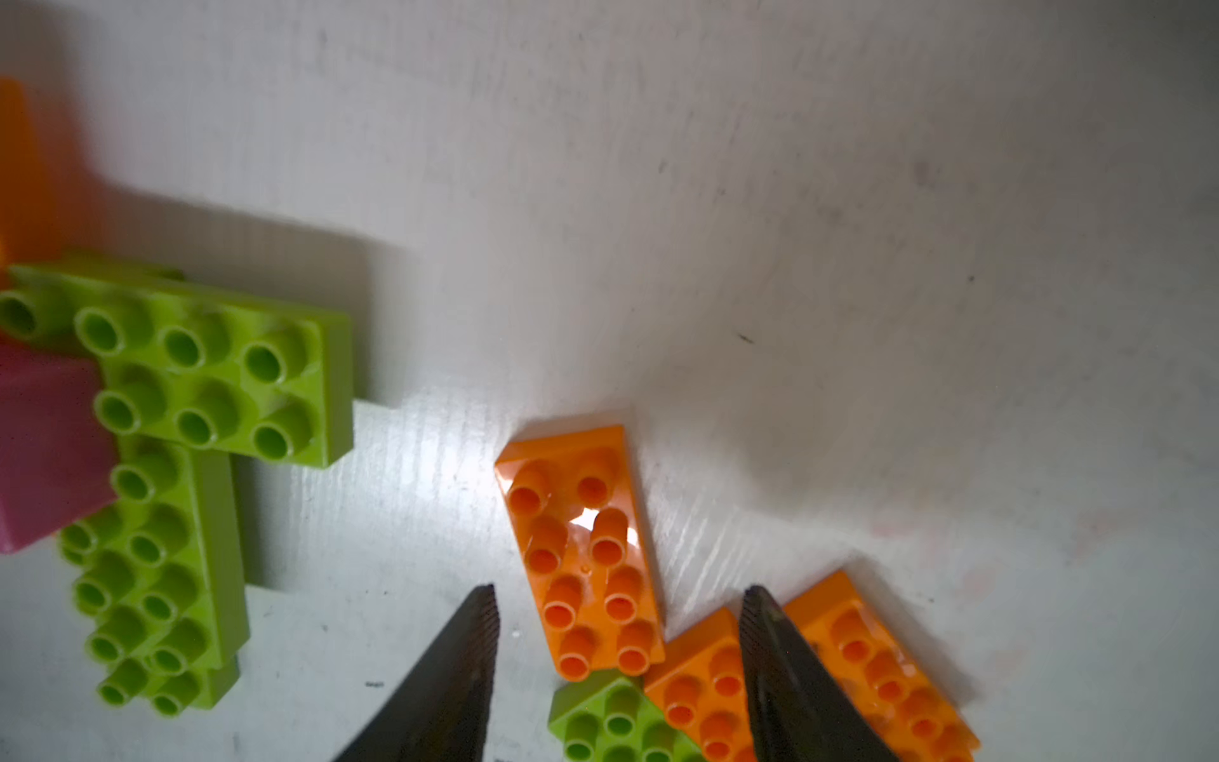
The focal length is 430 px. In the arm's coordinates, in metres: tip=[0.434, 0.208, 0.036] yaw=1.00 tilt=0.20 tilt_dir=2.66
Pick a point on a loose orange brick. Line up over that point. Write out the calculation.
Loose orange brick: at (581, 547)
Where the gripper would land: (616, 573)
Offset right in the image ≈ -0.008 m
Offset up in the image ≈ 0.005 m
Image right, in the arm's axes = (cos(yaw), sin(yaw)) = (cos(1.00), sin(1.00)) = (0.540, 0.841)
Image up, in the arm's axes = (-sin(yaw), cos(yaw)) = (-0.841, 0.540)
Move = offset right * image right + offset up * image up = -0.008 * (0.540, 0.841) + 0.005 * (-0.841, 0.540) = (-0.009, -0.004) m
New position = tip + move = (0.434, 0.208) + (-0.009, -0.004) = (0.425, 0.204) m
Distance to move = sqrt((-0.009)^2 + (-0.004)^2) = 0.010 m
Lined up already (within 0.02 m)? 0.010 < 0.02, so yes
